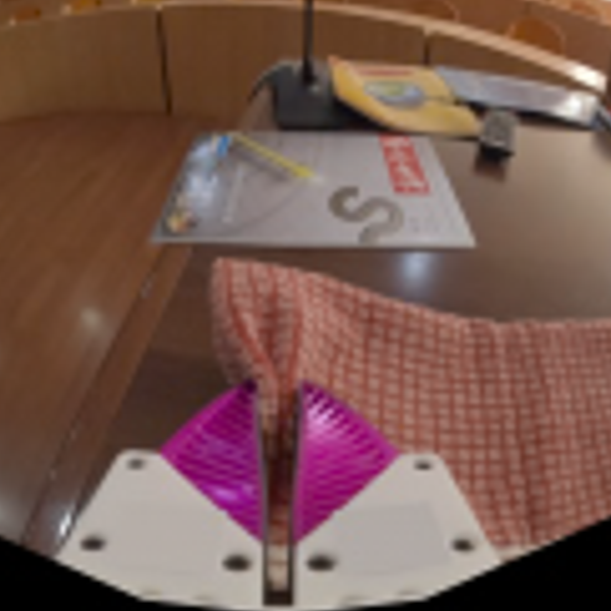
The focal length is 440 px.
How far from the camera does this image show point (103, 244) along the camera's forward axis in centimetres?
176.8

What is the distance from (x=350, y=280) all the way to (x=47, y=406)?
1.283 metres

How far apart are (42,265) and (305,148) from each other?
5.335 feet

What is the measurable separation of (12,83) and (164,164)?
1696 millimetres

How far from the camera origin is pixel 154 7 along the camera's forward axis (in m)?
2.133

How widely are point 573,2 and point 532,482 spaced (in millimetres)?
4078

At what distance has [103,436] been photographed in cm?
24.0

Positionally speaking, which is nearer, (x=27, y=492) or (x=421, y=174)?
(x=421, y=174)

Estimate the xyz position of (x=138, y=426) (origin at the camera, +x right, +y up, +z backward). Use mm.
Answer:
(-98, -77, -247)

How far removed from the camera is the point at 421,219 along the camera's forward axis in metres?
0.388

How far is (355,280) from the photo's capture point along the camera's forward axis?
337 mm

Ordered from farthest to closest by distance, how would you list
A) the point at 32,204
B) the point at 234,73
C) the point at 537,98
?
1. the point at 234,73
2. the point at 32,204
3. the point at 537,98

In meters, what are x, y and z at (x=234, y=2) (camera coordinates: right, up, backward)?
(-0.394, 1.695, -2.055)

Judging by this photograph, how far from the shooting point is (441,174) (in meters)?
0.445

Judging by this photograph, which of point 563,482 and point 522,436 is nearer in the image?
point 563,482

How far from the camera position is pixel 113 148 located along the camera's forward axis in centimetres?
232.8

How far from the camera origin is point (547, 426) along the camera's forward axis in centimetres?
23.3

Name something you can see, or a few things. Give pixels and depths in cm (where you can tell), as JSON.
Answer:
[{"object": "red-and-white checked towel", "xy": [477, 391], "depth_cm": 25.3}, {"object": "grey table", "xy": [234, 275]}]
